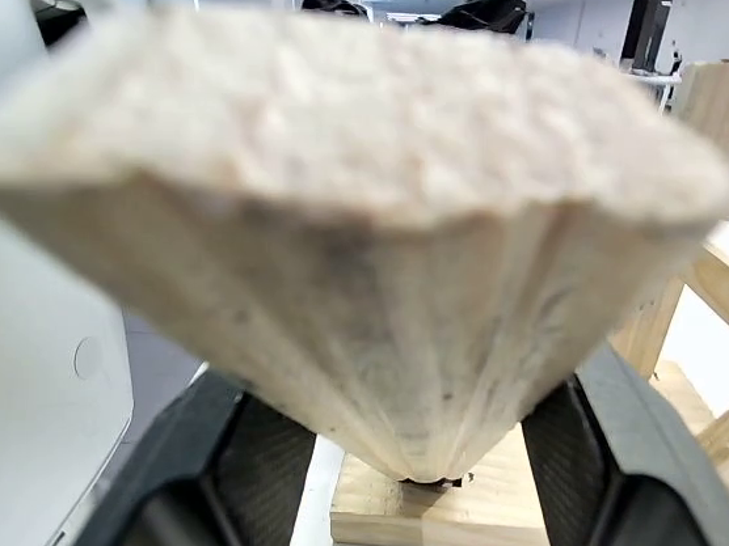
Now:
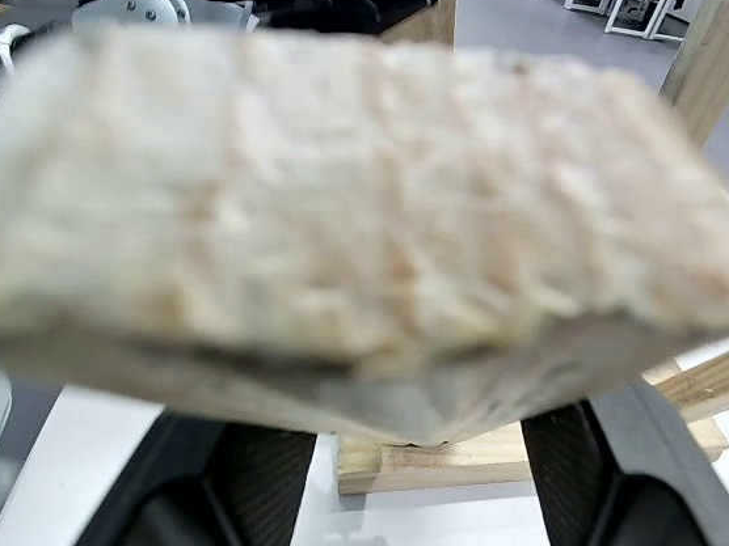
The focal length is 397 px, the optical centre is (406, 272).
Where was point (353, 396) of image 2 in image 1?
on the gripper
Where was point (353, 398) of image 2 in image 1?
on the gripper
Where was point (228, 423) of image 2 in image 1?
on the gripper
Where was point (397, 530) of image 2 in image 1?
out of view
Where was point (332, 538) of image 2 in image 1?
out of view
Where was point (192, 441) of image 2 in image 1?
on the gripper
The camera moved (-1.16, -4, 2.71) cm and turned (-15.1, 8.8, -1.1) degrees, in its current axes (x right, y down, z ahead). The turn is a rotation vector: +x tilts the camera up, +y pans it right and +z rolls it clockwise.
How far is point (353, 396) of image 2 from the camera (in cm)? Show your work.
In image 1: it moves with the camera, so can't triangulate
Depth by eye ≈ 4.3 cm
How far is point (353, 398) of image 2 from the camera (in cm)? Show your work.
In image 1: it moves with the camera, so can't triangulate
Depth by eye ≈ 4.4 cm
